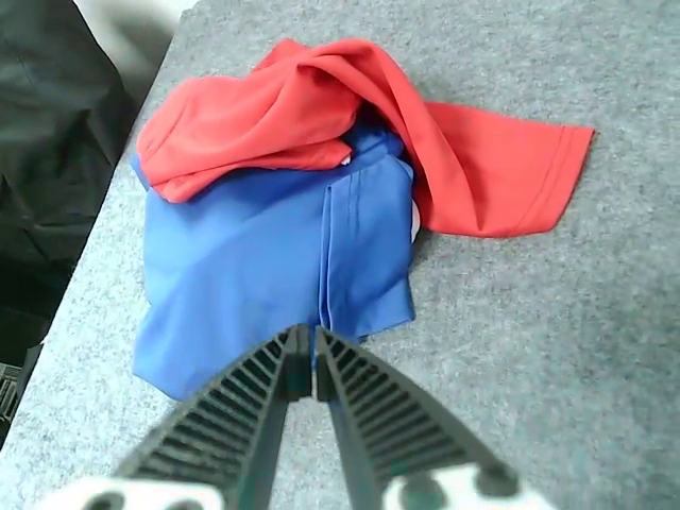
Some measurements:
Check whether the distance from the camera to the spot at [250, 340] is below 5 inches. Answer yes or no.
No.

Is it the case that the spot at [250, 408] lies farther from the camera than the spot at [143, 367]? Answer yes or no.
No.

Compute the norm of the vector from the red shirt seen at [319, 118] to the blue shirt seen at [265, 256].
About 3.6 inches.

distance camera the red shirt seen at [319, 118]
About 11.7 inches.

Give me the range from the camera to the blue shirt seen at [265, 256].
About 11.7 inches.

What is the distance between the camera and the spot at [511, 272]?
About 11.9 inches.

How far away does the spot at [476, 244] sit from the point where this was shot?
About 12.5 inches.

What depth does the camera see the spot at [160, 115] at?
About 14.2 inches.

